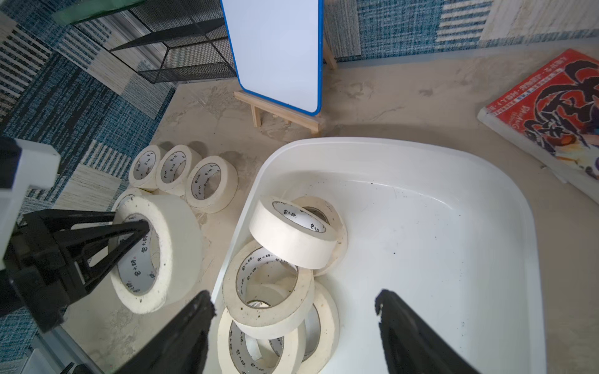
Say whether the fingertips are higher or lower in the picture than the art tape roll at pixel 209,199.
lower

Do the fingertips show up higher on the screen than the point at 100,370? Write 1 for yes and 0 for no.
1

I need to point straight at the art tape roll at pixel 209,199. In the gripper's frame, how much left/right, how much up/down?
left: 18.6 centimeters, then down: 13.5 centimeters

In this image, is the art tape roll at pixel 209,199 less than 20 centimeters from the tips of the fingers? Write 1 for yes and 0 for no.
0

